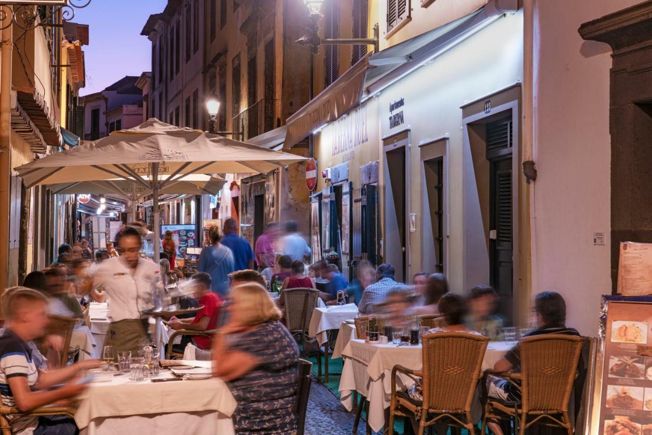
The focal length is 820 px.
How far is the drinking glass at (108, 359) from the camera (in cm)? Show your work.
Endpoints: (107, 345), (109, 369)
Real size: about 17.1 cm
Size in pixels = sqrt((109 - 107)^2 + (369 - 345)^2) = 24 px
Depth = focal length * real size / size in pixels = 820 * 17.1 / 24 = 584.3 cm
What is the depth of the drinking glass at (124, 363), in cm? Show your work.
Endpoints: (124, 351), (124, 372)
Real size: about 14.5 cm
Size in pixels = 372 - 351 = 21 px
Depth = focal length * real size / size in pixels = 820 * 14.5 / 21 = 566.2 cm
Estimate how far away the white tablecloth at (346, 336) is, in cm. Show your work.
Endpoints: (351, 319), (341, 357)
Real size: about 40.9 cm
Size in pixels = sqrt((351 - 341)^2 + (357 - 319)^2) = 39 px
Depth = focal length * real size / size in pixels = 820 * 40.9 / 39 = 859.9 cm
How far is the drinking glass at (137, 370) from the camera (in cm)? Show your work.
Endpoints: (137, 356), (137, 381)
Real size: about 16.0 cm
Size in pixels = 381 - 356 = 25 px
Depth = focal length * real size / size in pixels = 820 * 16.0 / 25 = 524.8 cm
